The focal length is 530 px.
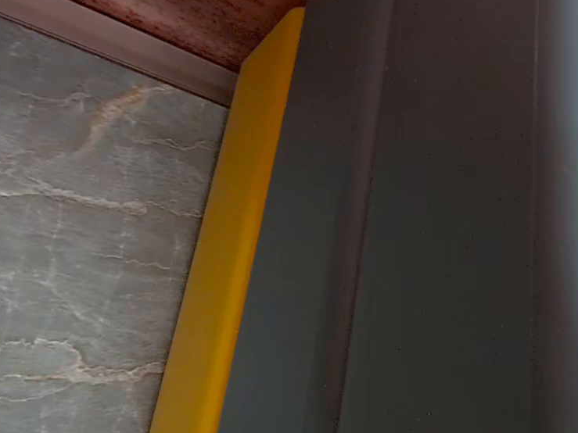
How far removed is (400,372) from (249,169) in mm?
143

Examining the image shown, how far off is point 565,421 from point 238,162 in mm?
201

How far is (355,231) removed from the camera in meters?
0.158

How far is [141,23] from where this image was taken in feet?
1.069

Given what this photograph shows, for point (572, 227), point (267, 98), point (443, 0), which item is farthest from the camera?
point (267, 98)

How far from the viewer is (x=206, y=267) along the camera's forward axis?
0.848 ft

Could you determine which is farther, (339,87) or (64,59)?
(64,59)

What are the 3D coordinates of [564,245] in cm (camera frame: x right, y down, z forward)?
(5.1, 0.5, 8.9)

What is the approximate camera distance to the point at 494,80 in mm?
117

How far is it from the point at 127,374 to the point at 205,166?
10.2 centimetres

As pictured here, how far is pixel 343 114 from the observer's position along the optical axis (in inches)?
7.21

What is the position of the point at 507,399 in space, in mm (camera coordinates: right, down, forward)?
(39, 31, 89)

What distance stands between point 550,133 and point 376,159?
0.065m

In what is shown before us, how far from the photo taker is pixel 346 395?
0.450ft

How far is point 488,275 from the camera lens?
0.102m

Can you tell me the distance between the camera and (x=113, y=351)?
269mm

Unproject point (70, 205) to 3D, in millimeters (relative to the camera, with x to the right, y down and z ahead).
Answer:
(-91, -5, 273)

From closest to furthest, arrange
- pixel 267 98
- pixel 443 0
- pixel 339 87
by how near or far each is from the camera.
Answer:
pixel 443 0 < pixel 339 87 < pixel 267 98

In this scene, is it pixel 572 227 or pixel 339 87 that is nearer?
pixel 572 227

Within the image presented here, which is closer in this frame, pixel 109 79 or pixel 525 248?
pixel 525 248

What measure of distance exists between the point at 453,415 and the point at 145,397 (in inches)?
7.78

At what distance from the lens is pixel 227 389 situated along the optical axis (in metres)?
0.202

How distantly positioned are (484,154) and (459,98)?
2.1cm
